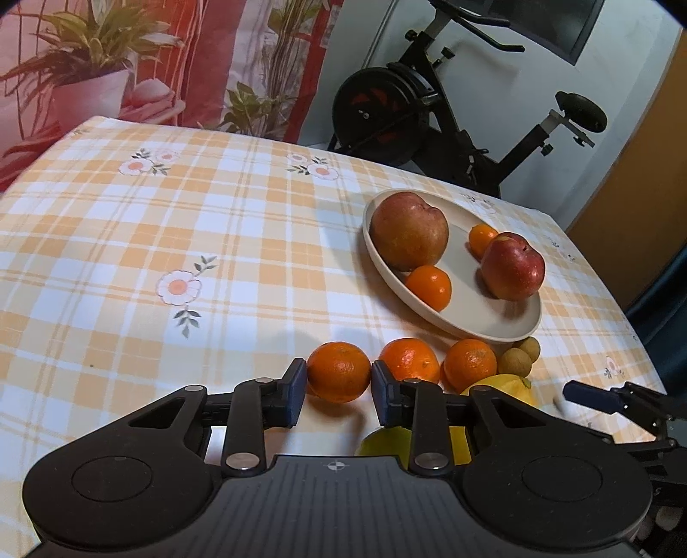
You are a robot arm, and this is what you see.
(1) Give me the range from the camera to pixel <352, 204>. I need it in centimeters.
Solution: About 32.8 cm from the camera.
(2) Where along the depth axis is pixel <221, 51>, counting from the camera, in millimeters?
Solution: Pixel <221, 51> sits about 493 mm away.
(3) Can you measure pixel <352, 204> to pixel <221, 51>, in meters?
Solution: My estimate is 0.504 m.
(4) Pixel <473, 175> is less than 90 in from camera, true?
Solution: yes
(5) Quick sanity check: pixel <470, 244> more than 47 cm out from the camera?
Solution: no
